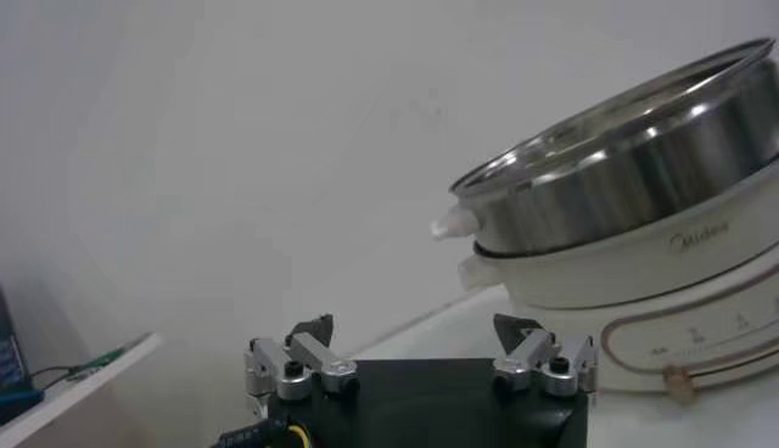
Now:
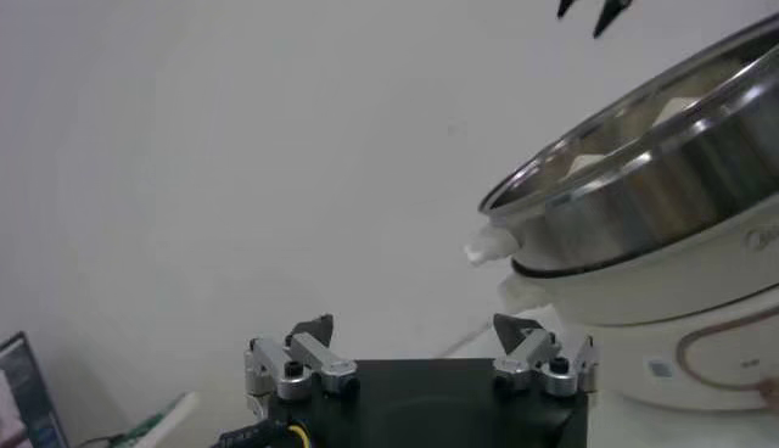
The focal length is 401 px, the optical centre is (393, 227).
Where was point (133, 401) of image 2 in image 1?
[95, 335]
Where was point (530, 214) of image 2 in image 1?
[493, 196]
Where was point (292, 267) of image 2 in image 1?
[268, 224]
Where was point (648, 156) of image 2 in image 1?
[602, 154]
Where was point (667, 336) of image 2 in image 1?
[595, 322]
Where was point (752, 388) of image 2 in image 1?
[658, 373]
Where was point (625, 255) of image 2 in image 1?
[570, 243]
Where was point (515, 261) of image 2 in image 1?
[476, 242]
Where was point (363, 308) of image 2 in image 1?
[332, 273]
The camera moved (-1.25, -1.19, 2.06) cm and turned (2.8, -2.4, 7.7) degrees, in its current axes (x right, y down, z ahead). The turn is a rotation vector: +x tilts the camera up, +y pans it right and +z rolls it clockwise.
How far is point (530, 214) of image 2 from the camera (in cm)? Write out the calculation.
In image 1: (493, 196)
Lens distortion: small
Without the rotation = (493, 196) rotated by (-2.8, 2.4, -7.7) degrees = (507, 201)
Parallax in x = 507 − 530 = -23 px
Pixels from centre = 507 − 393 = 114 px
Depth = (focal length × move right − pixels from centre × move ahead) ÷ parallax = (401 × (-1.25) − 114 × 2.06) ÷ (-23) = (-501.25 − 234.84) ÷ (-23) = -736.09 ÷ (-23) = 32.0 cm
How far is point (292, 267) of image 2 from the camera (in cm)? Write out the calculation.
In image 1: (268, 224)
Lens distortion: small
Without the rotation = (268, 224) rotated by (-2.8, 2.4, -7.7) degrees = (288, 259)
Parallax in y = 259 − 267 = -8 px, too small to triangulate
Depth by eye ≈ 69.7 cm
